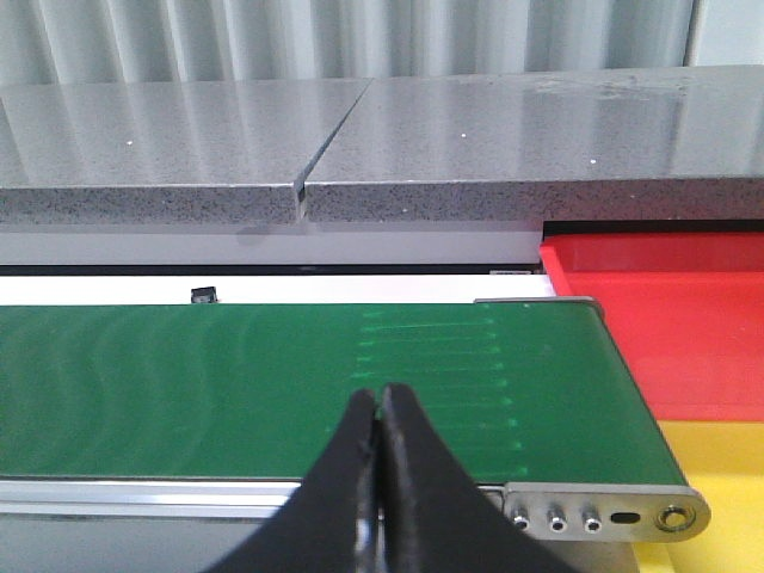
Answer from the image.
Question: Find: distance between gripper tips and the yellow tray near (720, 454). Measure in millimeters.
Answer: Approximately 286 mm

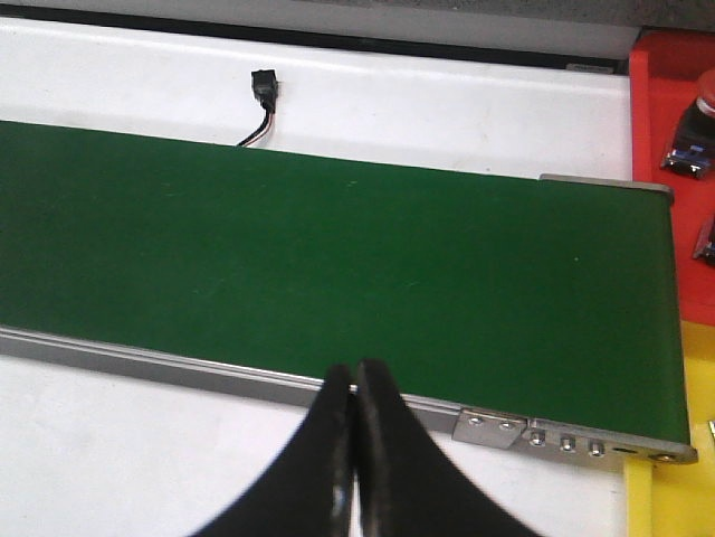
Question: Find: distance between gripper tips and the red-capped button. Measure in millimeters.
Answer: Approximately 365 mm

